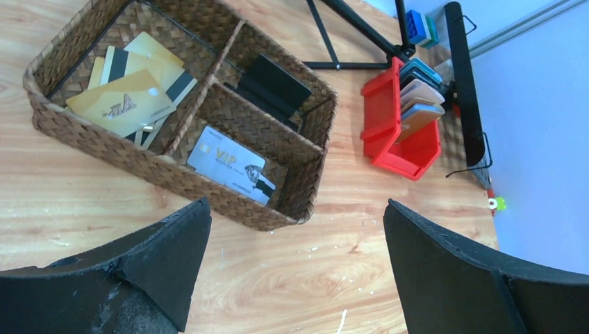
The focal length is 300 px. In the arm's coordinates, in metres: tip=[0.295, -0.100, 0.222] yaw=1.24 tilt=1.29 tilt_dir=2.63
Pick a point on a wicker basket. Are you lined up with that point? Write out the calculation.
Wicker basket: at (199, 28)
Where the gripper would land if lowered straight down: (184, 242)
Gap right in the picture ≈ -0.027 m, ignoring height (the point only appears right of the landing spot because of the viewpoint)
Gap up in the picture ≈ 0.245 m
Picture right, in the arm's axes = (cos(yaw), sin(yaw)) = (cos(1.24), sin(1.24)) = (0.325, 0.946)
Picture up, in the arm's axes = (-sin(yaw), cos(yaw)) = (-0.946, 0.325)
Move = gap right × picture right + gap up × picture up = -0.027 × (0.325, 0.946) + 0.245 × (-0.946, 0.325) = (-0.241, 0.054) m
Goal = tip + move = (0.295, -0.100) + (-0.241, 0.054) = (0.054, -0.046) m
Length of the move = √((-0.241)² + 0.054²) = 0.247 m
Lined up (within 0.02 m)? 0.247 ≥ 0.02, so no
